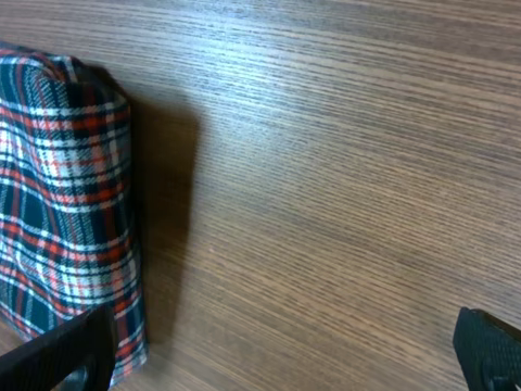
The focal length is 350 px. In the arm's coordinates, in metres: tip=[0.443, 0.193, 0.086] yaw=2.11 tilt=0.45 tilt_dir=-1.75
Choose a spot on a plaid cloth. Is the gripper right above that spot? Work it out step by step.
Plaid cloth: at (45, 259)
Spot straight below the gripper: (357, 237)
Gap right in the image ≈ -0.177 m
Gap up in the image ≈ -0.019 m
Image right, in the arm's axes = (cos(yaw), sin(yaw)) = (cos(2.11), sin(2.11)) = (-0.513, 0.858)
Image up, in the arm's axes = (-sin(yaw), cos(yaw)) = (-0.858, -0.513)
Move = gap right · image right + gap up · image up = -0.177 · (-0.513, 0.858) + (-0.019) · (-0.858, -0.513) = (0.107, -0.142) m
Target = tip + move = (0.443, 0.193) + (0.107, -0.142) = (0.550, 0.051) m
Length of the move = √(0.107² + (-0.142)²) = 0.178 m
Lined up (within 0.02 m)? 0.178 ≥ 0.02, so no
